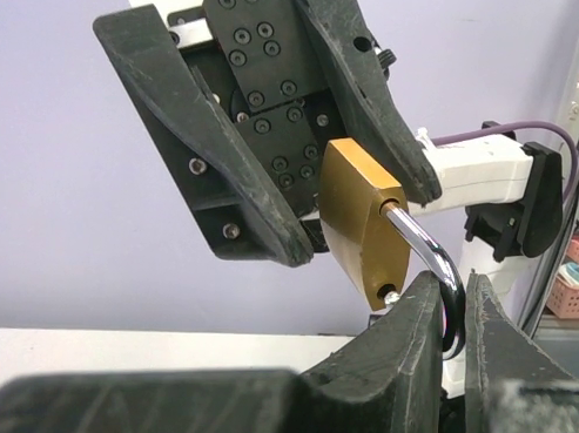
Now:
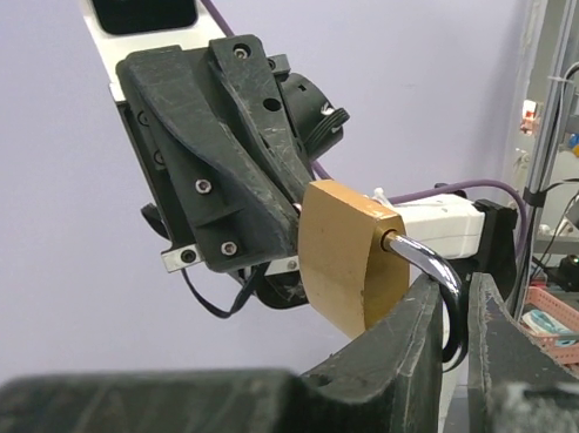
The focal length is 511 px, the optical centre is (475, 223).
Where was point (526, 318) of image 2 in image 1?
[562, 270]
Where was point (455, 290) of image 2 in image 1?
moved
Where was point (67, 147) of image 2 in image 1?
hidden
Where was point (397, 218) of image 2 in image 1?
moved
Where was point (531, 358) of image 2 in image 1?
on the gripper
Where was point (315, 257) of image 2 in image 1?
moved
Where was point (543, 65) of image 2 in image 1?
out of view
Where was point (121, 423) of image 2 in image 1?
on the gripper
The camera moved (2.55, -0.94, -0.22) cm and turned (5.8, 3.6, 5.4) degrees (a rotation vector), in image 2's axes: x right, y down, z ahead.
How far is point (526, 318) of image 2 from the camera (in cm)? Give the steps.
Match in image 1: (562, 270)
Lens distortion: small
Corrected for the turn = (562, 270) rotated by (-5.8, -3.6, -5.4) degrees = (537, 315)
Shift in x = 537 - 526 = 11 px
Pixels from centre = 537 - 475 = 62 px
Depth = (focal length * move right - pixels from centre * move ahead) / shift = (511 * 2.55 - 62 * (-0.22)) / 11 = (1303.05 - (-13.64)) / 11 = 1316.69 / 11 = 119.7 cm
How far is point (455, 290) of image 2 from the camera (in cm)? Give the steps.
Match in image 1: it moved, so can't triangulate
Depth ~ 12.5 cm
